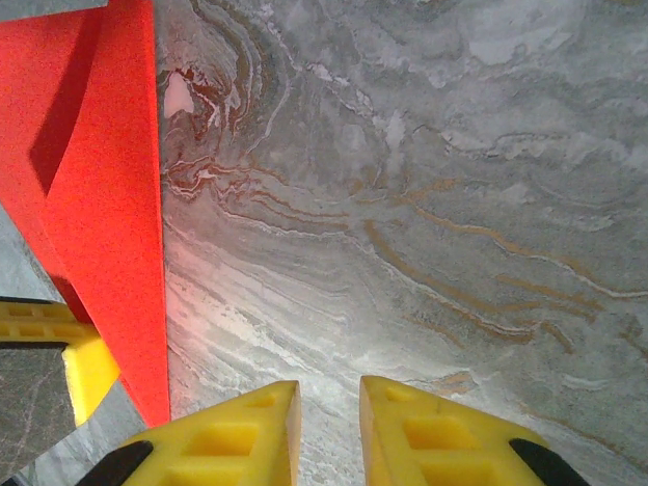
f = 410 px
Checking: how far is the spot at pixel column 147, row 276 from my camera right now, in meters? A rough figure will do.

roughly 0.19 meters

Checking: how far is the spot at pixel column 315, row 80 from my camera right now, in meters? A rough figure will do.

roughly 0.13 meters

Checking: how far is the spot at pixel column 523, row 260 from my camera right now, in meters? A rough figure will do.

roughly 0.10 meters

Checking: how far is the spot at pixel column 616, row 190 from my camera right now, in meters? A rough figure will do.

roughly 0.08 meters

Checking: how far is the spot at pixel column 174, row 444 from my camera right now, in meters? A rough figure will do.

roughly 0.06 meters

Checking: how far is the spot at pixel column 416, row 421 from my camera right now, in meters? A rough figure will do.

roughly 0.07 meters

